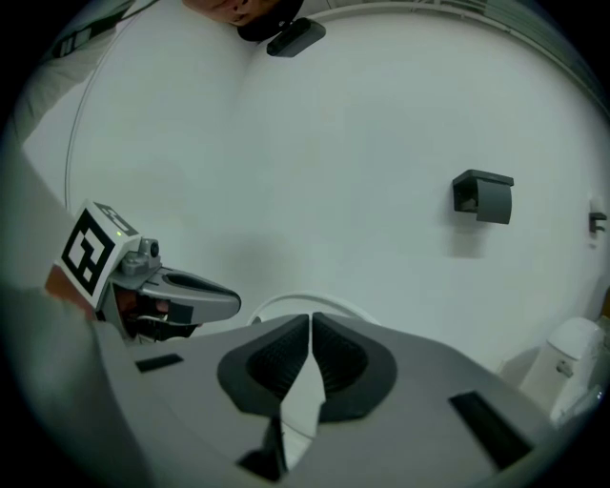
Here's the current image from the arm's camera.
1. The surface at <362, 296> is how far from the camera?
17.9 inches.
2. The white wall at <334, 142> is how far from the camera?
17.8 inches.
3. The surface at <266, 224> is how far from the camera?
23.3 inches.
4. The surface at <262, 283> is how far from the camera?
24.7 inches.
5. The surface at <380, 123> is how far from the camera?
15.0 inches.
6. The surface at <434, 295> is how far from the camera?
14.1 inches.
